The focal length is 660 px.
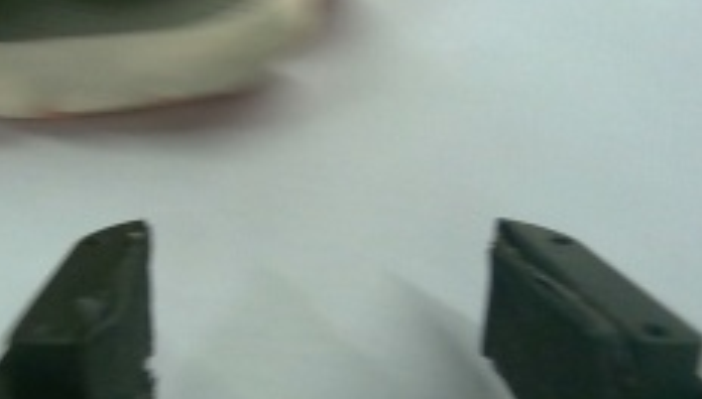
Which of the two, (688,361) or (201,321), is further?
(201,321)

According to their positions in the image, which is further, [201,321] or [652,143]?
[652,143]

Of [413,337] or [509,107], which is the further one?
[509,107]

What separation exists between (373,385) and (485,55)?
84 millimetres

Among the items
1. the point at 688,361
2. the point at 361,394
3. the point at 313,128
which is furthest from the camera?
the point at 313,128

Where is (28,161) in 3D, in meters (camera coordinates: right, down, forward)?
(-0.071, -0.008, 0.137)

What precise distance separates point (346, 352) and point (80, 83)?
78 mm

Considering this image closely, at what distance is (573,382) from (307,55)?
0.105 meters

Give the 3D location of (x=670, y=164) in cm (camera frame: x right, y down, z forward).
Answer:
(6.7, -0.7, 15.0)

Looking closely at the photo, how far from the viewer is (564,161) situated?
148mm

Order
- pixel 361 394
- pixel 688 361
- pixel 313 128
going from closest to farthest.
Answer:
1. pixel 688 361
2. pixel 361 394
3. pixel 313 128

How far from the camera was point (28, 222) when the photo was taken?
0.425 ft

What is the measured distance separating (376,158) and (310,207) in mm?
19

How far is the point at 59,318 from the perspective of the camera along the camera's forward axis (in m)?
0.067

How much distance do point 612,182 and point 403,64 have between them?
0.173ft

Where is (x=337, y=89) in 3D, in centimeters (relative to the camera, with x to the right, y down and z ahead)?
(-0.4, -2.5, 15.5)

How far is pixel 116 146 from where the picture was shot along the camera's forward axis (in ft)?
0.464

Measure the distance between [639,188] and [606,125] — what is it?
17mm

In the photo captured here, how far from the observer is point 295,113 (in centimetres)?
15.0

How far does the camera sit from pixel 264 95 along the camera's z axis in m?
0.152

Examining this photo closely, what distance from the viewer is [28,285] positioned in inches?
4.82

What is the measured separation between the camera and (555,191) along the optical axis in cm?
14.4

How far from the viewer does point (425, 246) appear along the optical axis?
0.444ft
